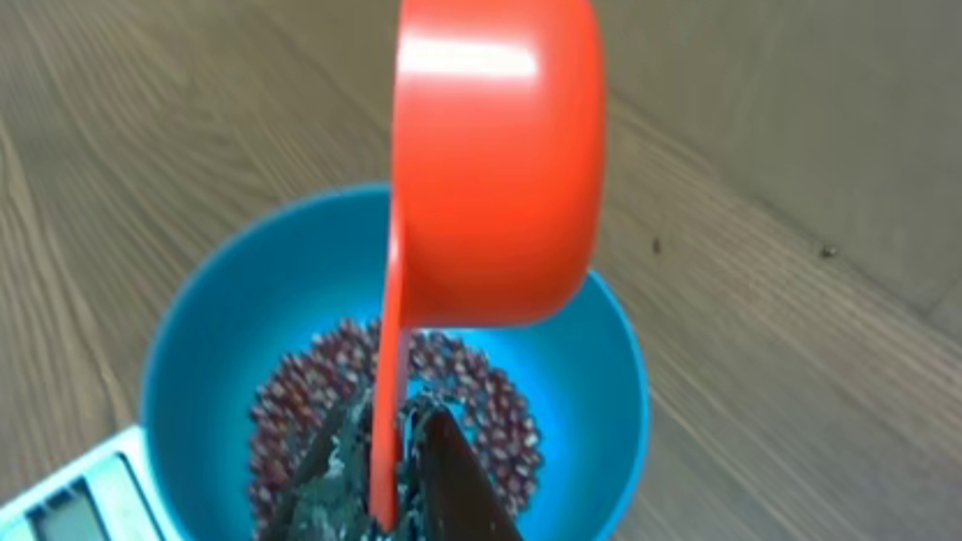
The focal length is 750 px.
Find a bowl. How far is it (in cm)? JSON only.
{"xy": [290, 276], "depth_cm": 31.8}
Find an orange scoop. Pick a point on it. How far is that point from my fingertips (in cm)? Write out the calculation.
Where the fingertips would meet: at (408, 440), depth ≈ 9.5 cm
Orange scoop: at (500, 72), depth ≈ 10.0 cm
Ahead = object depth - fingertip depth = 10.0 - 9.5 = 0.5 cm
Right of the fingertips ≈ 1.2 cm
Down from the fingertips ≈ -4.7 cm
Straight-line distance = √(ahead² + right² + down²) = √(0.5² + 1.2² + (-4.7)²) = 4.9 cm
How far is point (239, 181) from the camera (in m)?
0.46
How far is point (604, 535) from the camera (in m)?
0.21
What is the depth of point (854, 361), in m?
0.38
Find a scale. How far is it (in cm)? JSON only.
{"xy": [84, 530], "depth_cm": 29.1}
